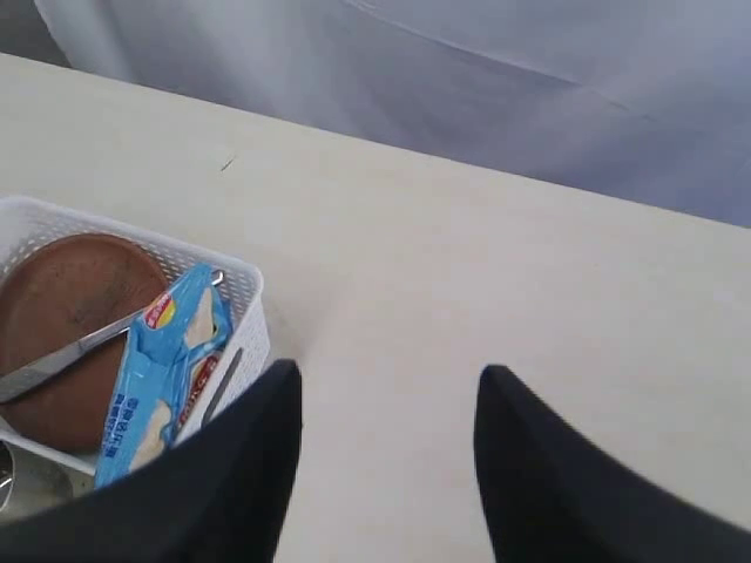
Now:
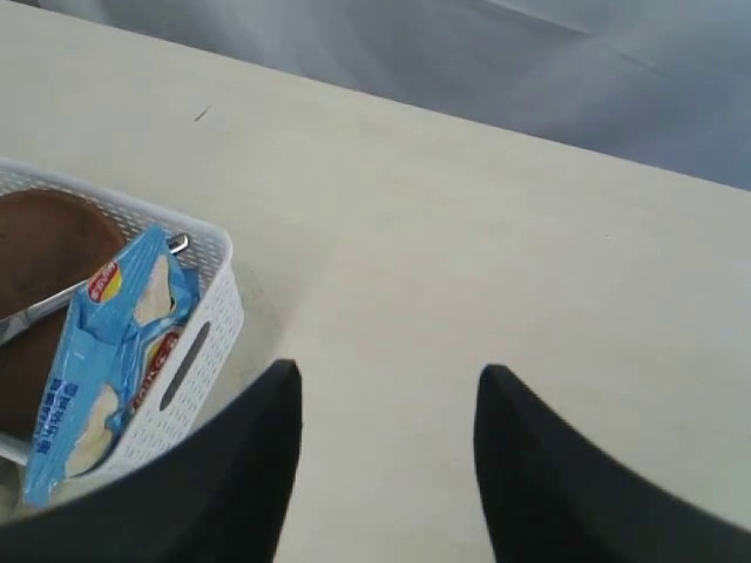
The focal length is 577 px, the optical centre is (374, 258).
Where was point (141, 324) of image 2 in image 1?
[189, 347]
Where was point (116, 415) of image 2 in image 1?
[168, 428]
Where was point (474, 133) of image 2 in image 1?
[474, 176]
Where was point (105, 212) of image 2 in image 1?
[148, 253]
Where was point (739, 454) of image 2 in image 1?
[724, 463]
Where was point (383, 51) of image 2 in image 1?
[387, 101]
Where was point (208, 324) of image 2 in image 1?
[241, 350]
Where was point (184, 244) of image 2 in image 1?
[219, 279]
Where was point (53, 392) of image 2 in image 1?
[117, 405]
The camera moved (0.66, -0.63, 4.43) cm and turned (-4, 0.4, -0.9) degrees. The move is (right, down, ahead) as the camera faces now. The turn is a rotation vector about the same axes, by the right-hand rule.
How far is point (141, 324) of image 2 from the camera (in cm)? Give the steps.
Match in image 1: (189, 347)
Lens distortion: small
With the camera's turn undone = (189, 347) rotated by (4, -0.4, 0.9) degrees = (185, 303)
Shift in x = 185 - 141 = 44 px
Pixels from centre = 185 - 374 = -189 px
Depth = (focal length * move right - pixels from centre * move ahead) / shift = (577 * 0.66 - (-189) * 4.43) / 44 = (380.82 - (-837.27)) / 44 = 1218.09 / 44 = 27.7 cm
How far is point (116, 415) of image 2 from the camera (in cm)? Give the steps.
Match in image 1: (168, 428)
Lens distortion: small
With the camera's turn undone = (168, 428) rotated by (4, -0.4, 0.9) degrees = (165, 382)
Shift in x = 165 - 116 = 49 px
Pixels from centre = 165 - 374 = -209 px
Depth = (focal length * move right - pixels from centre * move ahead) / shift = (577 * 0.66 - (-209) * 4.43) / 49 = (380.82 - (-925.87)) / 49 = 1306.69 / 49 = 26.7 cm
